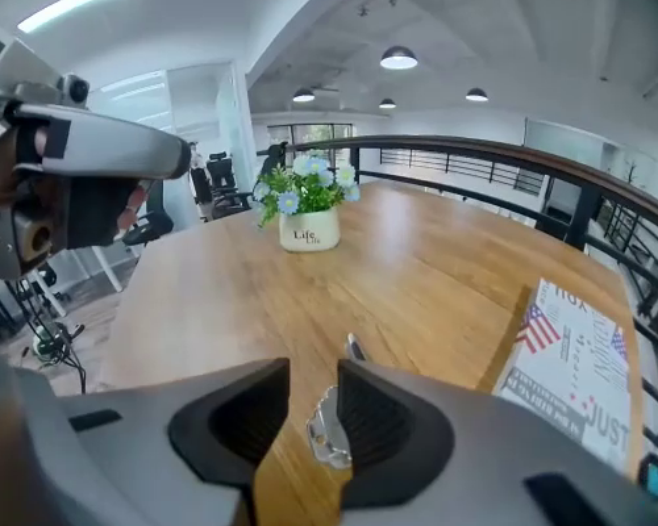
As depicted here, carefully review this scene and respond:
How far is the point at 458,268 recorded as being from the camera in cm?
31.8

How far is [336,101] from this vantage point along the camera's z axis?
15.827 feet

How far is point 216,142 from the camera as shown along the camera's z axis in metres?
3.50

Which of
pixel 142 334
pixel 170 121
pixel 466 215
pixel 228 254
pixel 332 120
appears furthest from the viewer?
pixel 332 120

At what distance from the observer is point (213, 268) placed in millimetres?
347

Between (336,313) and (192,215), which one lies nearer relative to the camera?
(336,313)

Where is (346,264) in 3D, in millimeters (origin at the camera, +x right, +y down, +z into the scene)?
(31, 3, 344)

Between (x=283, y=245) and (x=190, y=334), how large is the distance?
0.767 ft

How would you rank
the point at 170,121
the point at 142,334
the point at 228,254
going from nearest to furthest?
the point at 142,334 → the point at 228,254 → the point at 170,121

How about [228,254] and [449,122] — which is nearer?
[228,254]

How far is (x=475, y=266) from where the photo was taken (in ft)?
1.05

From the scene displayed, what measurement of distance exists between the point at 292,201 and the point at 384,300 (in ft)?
0.65

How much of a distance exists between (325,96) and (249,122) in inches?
142.20

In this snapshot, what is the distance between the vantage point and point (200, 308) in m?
0.26

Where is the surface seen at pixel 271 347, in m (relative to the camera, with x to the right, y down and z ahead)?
(-0.064, 0.097, 0.209)

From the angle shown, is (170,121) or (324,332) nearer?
(324,332)

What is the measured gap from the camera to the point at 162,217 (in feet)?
5.27

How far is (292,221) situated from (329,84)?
634.6 centimetres

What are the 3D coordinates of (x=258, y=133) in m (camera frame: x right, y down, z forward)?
(-1.950, -3.720, 4.848)

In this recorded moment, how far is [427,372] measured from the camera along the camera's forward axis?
0.18 metres

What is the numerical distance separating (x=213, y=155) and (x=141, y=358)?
14.099 feet

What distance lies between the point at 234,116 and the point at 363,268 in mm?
3438

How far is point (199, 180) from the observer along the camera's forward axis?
10.848 feet
